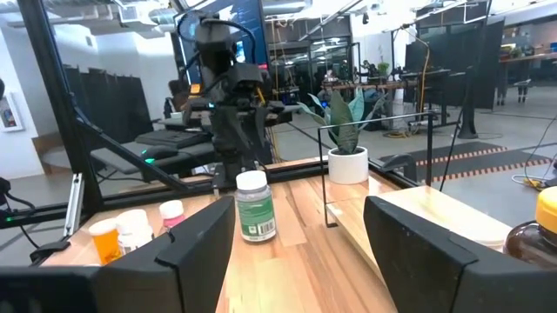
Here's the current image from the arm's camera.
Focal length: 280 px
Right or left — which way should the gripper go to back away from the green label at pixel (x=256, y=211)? right
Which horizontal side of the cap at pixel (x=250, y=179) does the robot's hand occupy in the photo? right
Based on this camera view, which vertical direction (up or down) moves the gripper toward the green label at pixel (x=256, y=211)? down
